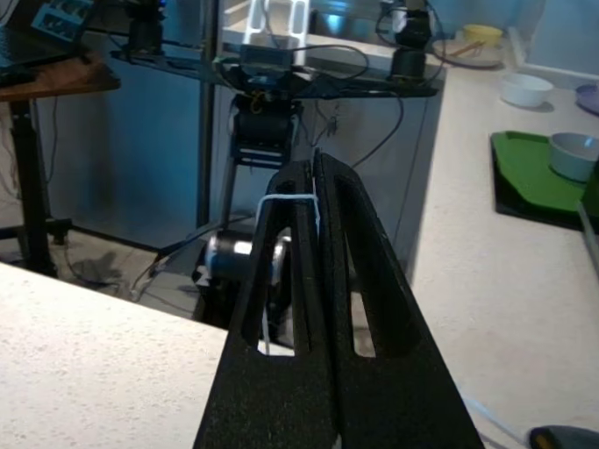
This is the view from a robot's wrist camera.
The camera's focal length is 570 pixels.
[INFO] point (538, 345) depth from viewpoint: 2 feet
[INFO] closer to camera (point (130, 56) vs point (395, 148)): point (130, 56)
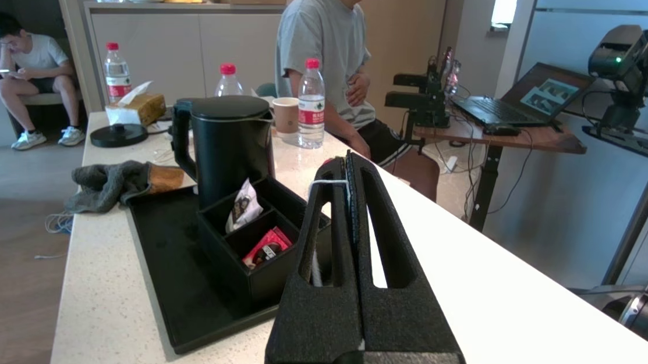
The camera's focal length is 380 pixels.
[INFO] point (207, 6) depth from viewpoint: 7 feet
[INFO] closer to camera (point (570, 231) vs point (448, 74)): point (448, 74)
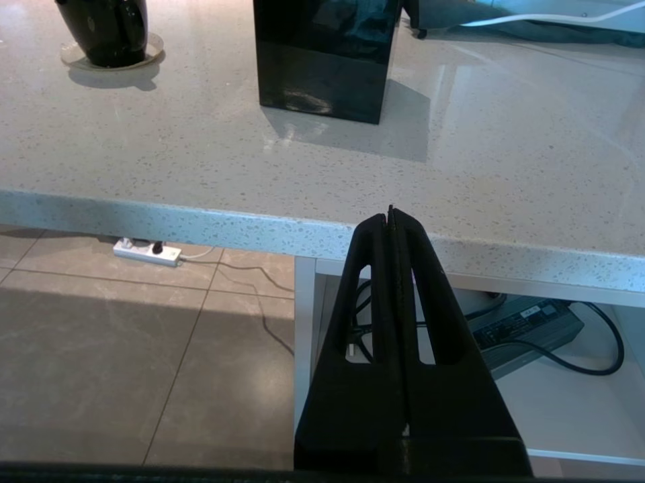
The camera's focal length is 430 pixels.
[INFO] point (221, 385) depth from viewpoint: 4 feet
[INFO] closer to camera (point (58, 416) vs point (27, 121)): point (27, 121)
